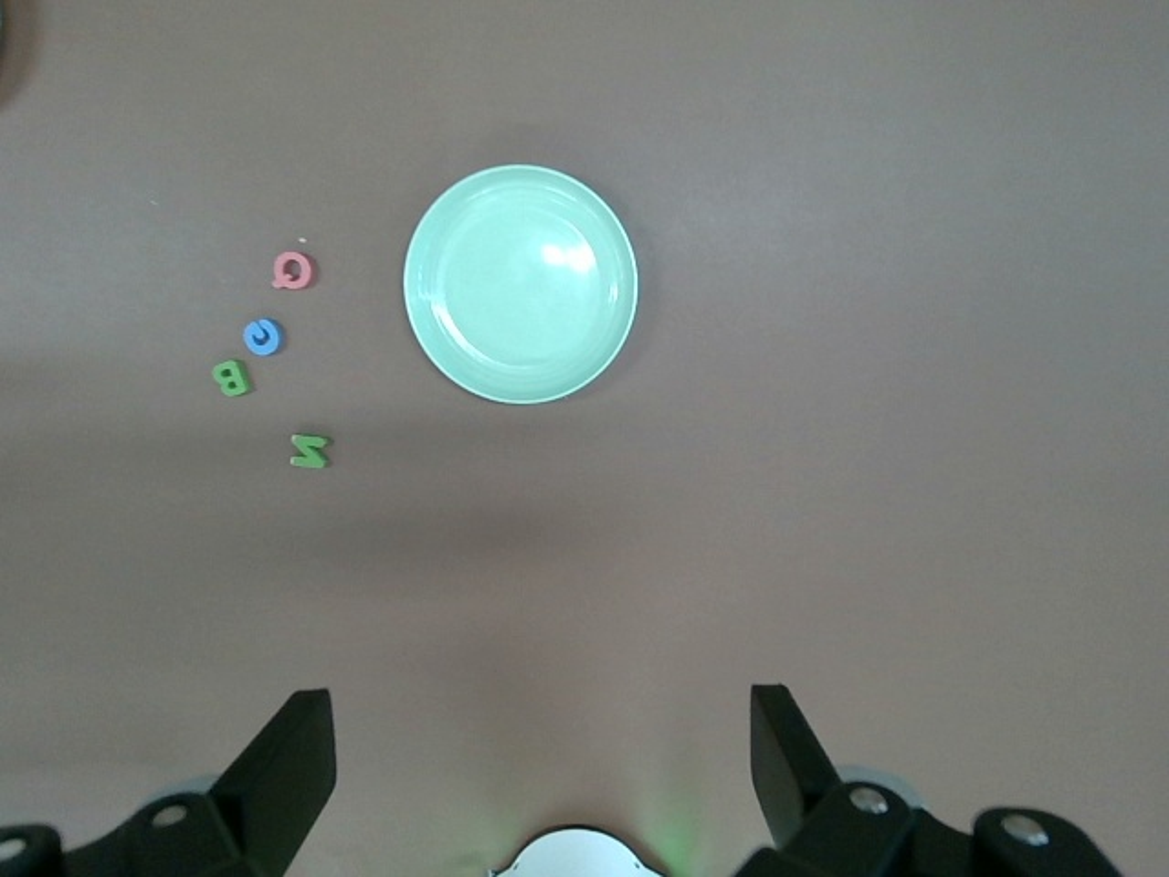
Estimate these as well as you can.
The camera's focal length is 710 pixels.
Operator: Can you estimate how wide the mint green plate seen at (521, 269) actually is?
Robot: 19.8 cm.
Operator: Report the depth value at the mint green plate seen at (521, 269).
Robot: 61.8 cm.
Operator: How far away does the small green toy letter seen at (311, 446) sit from the point where this was shot?
Robot: 65.3 cm.
